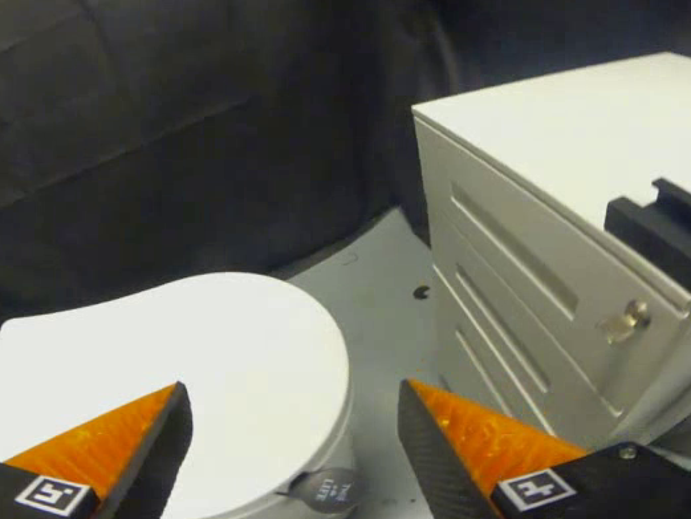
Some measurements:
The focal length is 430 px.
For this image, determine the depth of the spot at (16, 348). About 41.7 centimeters.
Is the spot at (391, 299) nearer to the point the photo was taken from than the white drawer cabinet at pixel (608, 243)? No.
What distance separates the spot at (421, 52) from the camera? About 102.3 centimeters.
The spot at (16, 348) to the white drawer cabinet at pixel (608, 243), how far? About 60.1 centimeters.
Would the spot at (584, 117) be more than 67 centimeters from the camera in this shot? No.
